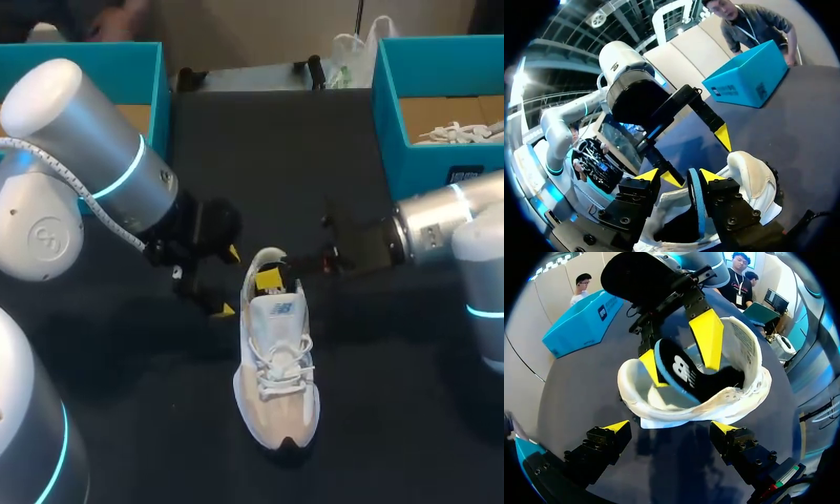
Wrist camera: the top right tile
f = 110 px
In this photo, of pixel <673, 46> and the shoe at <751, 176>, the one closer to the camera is the shoe at <751, 176>.
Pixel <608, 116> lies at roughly 6.8 feet from the camera.
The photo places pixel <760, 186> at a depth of 0.2 feet.
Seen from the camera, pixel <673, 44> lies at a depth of 5.7 feet.
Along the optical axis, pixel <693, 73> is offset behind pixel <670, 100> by 5.8 feet.
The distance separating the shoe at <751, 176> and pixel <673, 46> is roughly 7.8 feet.
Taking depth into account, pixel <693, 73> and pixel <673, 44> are 2.5 feet apart.
